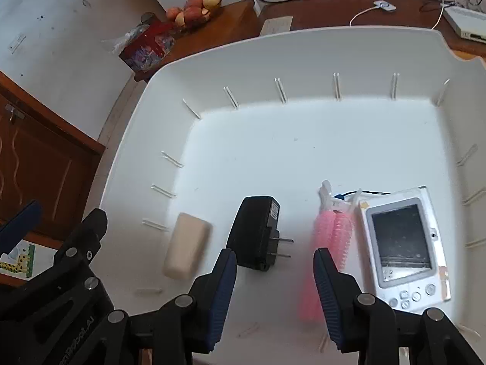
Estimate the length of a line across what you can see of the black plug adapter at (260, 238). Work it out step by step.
Actual size ≈ 5.8 cm
Opposite edges: (251, 268), (273, 198)
Size in the image = sqrt((273 - 251)^2 + (268 - 198)^2) = 73 px
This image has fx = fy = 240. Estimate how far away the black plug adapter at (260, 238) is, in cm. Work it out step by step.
Distance = focal length * actual size / size in the image = 240 * 5.8 / 73 = 19.1 cm
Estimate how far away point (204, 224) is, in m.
0.206
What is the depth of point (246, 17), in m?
0.752
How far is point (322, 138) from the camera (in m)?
0.220
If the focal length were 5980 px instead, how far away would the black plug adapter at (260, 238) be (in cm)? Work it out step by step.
Distance = focal length * actual size / size in the image = 5980 * 5.8 / 73 = 475.1 cm
